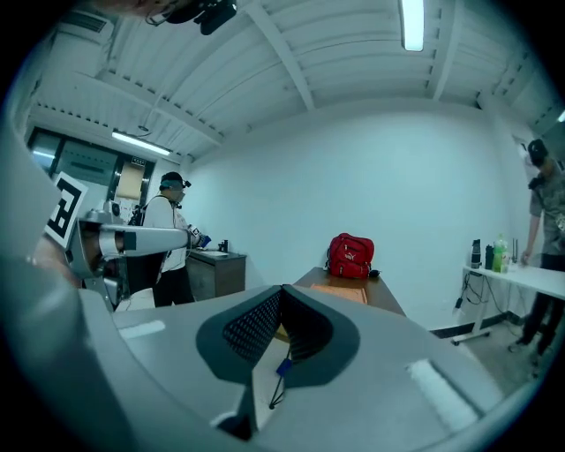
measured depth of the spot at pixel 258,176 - 5.5 feet
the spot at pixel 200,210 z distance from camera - 7.3 feet
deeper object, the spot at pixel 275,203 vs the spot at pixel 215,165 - The spot at pixel 215,165
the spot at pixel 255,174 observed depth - 5.5 feet
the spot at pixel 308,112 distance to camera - 4.7 feet
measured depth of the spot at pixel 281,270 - 4.6 feet
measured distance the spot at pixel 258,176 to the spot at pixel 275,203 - 1.6 feet
